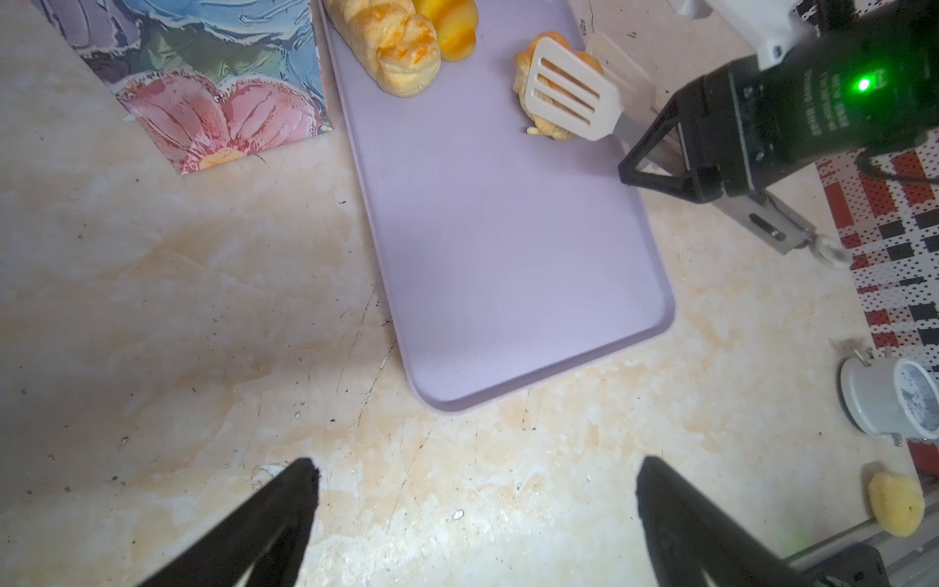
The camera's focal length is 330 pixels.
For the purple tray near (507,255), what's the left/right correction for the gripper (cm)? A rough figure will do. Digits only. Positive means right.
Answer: 3
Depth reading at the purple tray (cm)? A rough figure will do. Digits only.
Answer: 29
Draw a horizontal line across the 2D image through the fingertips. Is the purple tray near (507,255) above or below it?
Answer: above
